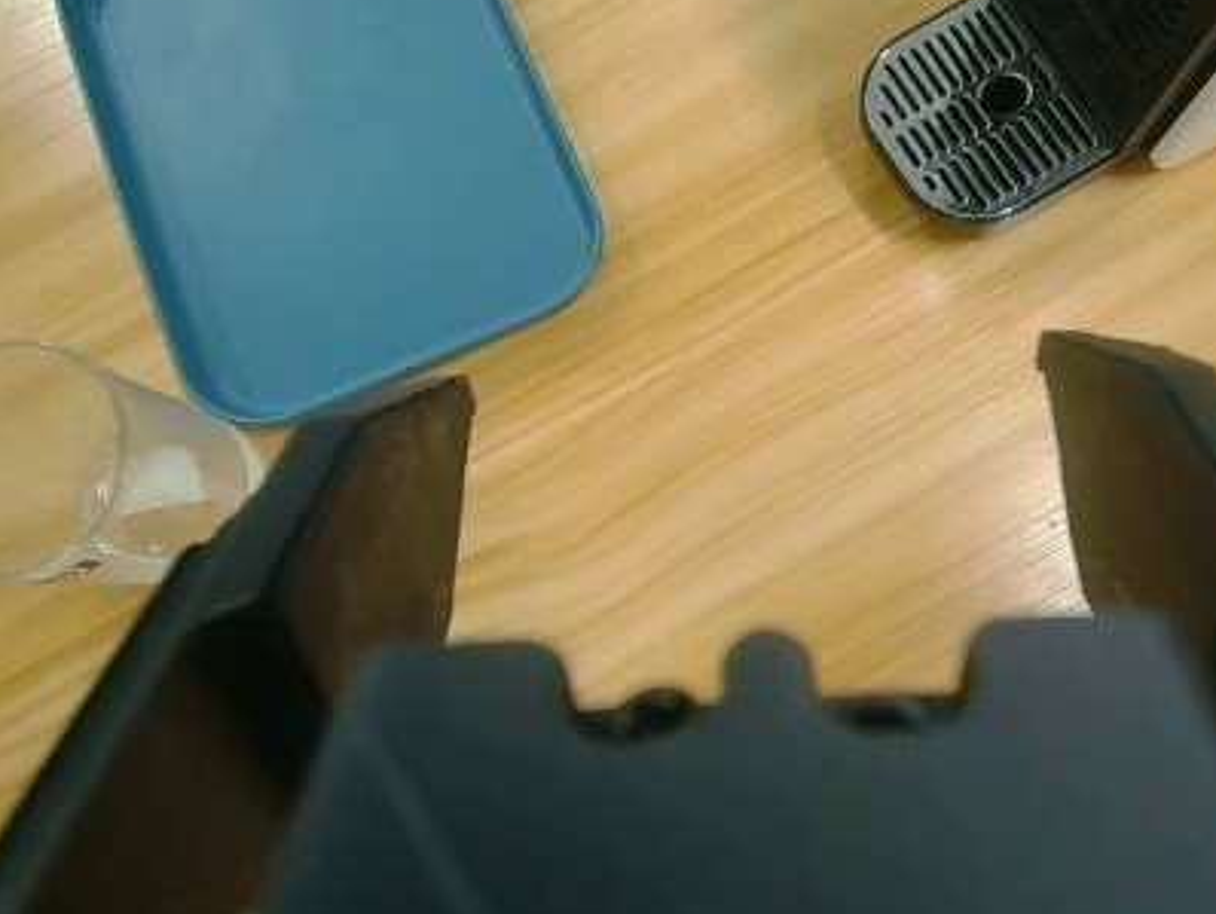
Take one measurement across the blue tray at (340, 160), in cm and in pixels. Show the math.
Real size ≈ 17.2 cm
Edge pixels: (123, 207), (522, 45)
Size in the image = √((522 − 123)² + (207 − 45)²) = 431 px
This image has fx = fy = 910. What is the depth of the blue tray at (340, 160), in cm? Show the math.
Distance = focal length × real size ÷ size in the image = 910 × 17.2 ÷ 431 = 36.3 cm
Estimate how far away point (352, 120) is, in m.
0.37
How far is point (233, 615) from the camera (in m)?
0.07
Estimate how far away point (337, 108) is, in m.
0.37
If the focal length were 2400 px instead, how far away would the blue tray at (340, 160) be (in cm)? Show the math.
Distance = focal length × real size ÷ size in the image = 2400 × 17.2 ÷ 431 = 95.8 cm
